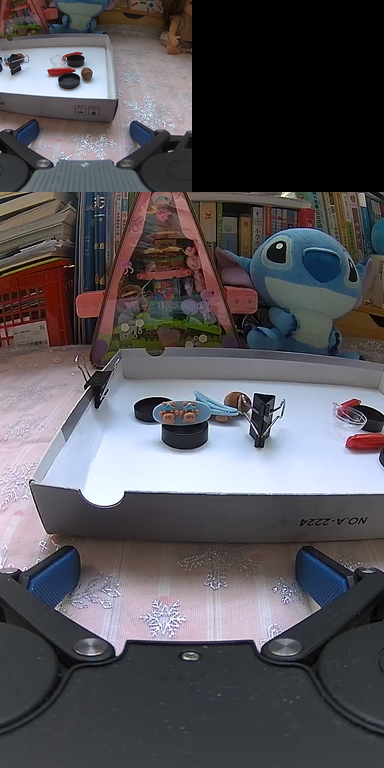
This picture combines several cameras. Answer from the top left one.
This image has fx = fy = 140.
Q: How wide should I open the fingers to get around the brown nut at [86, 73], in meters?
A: 0.018 meters.
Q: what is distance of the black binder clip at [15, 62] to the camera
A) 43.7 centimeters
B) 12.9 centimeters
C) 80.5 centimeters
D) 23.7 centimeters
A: D) 23.7 centimeters
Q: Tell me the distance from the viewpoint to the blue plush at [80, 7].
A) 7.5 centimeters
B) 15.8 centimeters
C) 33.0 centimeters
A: C) 33.0 centimeters
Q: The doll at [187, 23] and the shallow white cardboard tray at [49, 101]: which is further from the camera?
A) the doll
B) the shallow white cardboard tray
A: A) the doll
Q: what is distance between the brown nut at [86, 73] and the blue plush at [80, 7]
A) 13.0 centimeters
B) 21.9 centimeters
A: B) 21.9 centimeters
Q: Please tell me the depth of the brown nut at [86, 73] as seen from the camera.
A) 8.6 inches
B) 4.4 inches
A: A) 8.6 inches
